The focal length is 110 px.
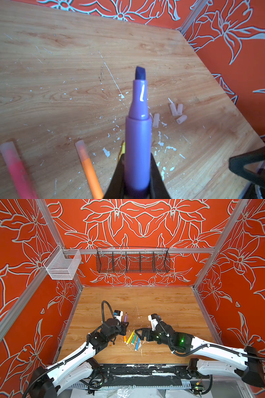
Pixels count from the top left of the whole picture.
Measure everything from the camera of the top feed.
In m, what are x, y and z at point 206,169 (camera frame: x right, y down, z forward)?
(0.204, 0.180, 0.309)

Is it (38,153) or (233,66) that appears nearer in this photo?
(38,153)

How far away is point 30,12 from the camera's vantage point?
1.100 ft

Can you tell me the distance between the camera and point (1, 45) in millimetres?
260

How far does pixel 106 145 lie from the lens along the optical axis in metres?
0.25

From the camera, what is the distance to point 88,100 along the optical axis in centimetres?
27.7

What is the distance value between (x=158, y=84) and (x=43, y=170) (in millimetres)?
359

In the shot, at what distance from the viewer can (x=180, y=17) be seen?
665 millimetres

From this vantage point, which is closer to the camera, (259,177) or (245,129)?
(259,177)

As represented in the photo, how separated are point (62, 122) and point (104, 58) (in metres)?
0.22

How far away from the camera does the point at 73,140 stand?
0.744ft

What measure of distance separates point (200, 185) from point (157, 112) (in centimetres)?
19.7

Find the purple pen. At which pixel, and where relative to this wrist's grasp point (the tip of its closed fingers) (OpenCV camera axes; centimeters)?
(137, 137), offset (0.2, -2.9, -3.8)

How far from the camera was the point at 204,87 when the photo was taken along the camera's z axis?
0.51 metres

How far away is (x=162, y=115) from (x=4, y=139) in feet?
1.13

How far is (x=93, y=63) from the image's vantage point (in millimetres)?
335

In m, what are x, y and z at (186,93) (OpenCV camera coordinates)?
(0.215, -0.024, 0.437)

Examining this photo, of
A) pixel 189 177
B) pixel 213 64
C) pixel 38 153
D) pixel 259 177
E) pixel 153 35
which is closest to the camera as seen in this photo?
pixel 259 177
